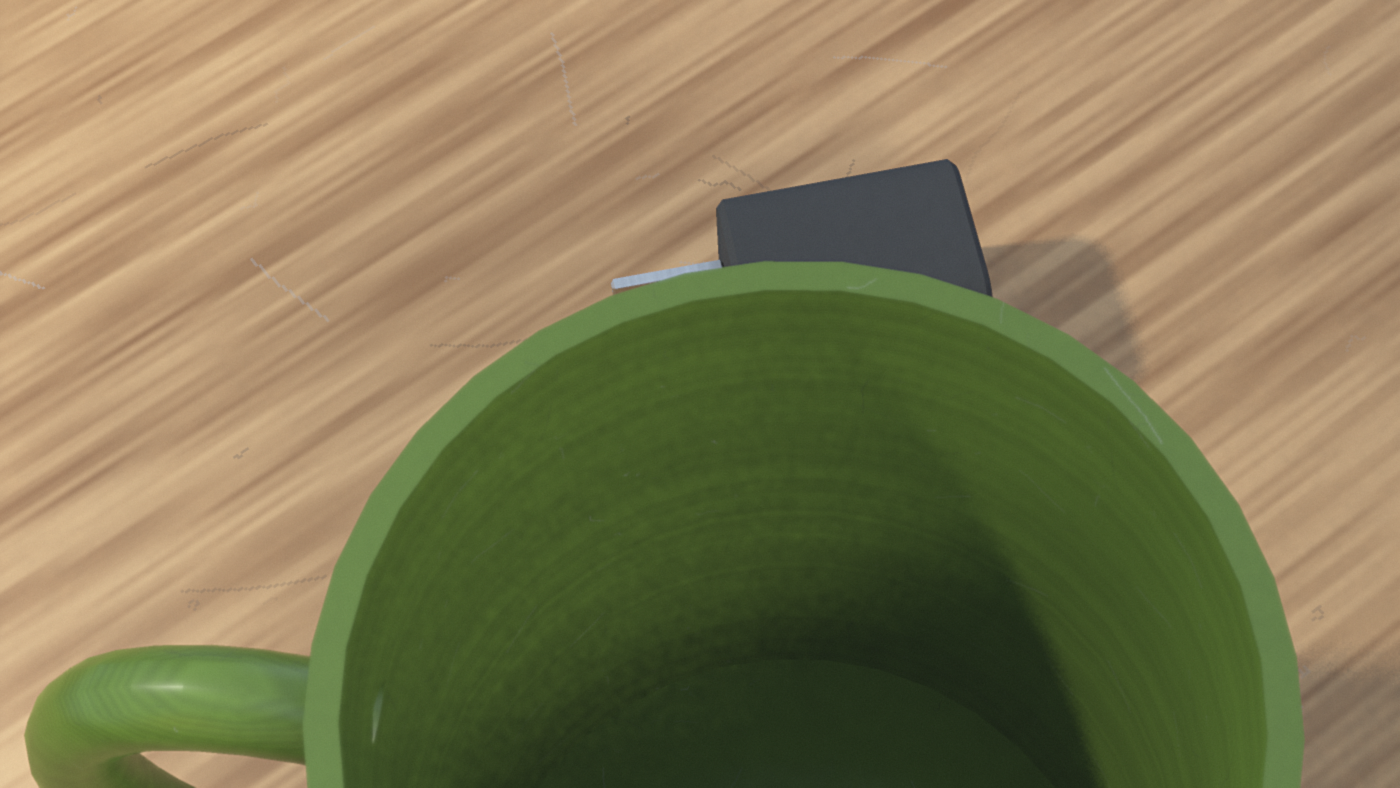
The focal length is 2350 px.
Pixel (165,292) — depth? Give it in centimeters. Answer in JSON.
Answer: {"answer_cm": 33.3}
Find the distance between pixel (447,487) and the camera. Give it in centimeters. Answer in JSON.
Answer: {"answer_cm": 21.5}
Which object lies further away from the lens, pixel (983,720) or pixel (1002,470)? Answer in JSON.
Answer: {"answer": "pixel (983,720)"}
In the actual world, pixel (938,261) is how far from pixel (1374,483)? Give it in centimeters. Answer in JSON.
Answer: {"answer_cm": 6.7}
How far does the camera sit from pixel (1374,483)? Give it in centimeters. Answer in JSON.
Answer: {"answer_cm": 31.3}
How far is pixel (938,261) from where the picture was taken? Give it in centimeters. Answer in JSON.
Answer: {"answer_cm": 29.9}
